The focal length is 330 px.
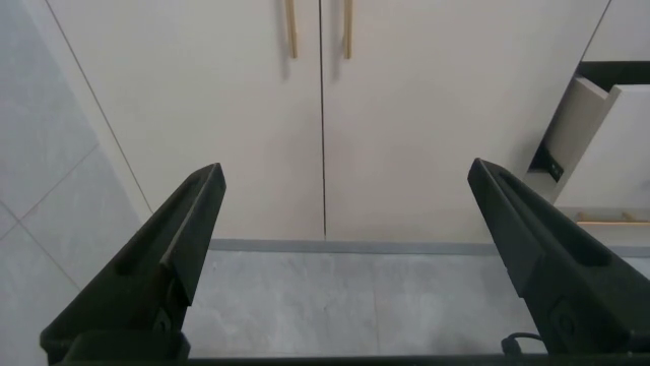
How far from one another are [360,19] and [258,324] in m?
0.646

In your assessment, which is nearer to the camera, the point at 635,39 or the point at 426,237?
the point at 635,39

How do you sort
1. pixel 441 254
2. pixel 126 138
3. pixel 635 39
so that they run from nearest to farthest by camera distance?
pixel 635 39 < pixel 126 138 < pixel 441 254

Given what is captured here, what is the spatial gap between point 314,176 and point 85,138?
16.74 inches

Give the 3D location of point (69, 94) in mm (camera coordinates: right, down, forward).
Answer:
(-434, -164, 555)

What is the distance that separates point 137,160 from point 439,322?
2.407 ft

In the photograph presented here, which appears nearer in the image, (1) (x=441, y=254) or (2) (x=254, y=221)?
(2) (x=254, y=221)

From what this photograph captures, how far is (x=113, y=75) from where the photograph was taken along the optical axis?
21.26 inches

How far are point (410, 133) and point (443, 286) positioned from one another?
1.403ft

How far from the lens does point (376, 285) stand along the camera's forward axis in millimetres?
817

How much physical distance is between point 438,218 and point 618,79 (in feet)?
1.268

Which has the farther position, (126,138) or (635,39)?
(126,138)

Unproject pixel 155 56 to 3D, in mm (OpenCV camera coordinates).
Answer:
(-266, -212, 517)

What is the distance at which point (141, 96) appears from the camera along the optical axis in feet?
1.844

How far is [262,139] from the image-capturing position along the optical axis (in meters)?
0.613

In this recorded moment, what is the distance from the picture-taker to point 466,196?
2.258 ft

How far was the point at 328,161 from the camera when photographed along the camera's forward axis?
641 millimetres

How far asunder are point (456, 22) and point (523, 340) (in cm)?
66.4

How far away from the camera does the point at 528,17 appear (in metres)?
0.460

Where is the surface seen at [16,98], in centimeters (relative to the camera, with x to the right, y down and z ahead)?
(-44.8, -13.5, 47.4)

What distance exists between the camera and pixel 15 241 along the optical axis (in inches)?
19.04

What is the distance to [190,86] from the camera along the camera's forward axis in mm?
549

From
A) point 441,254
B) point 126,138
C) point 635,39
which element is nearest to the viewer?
point 635,39
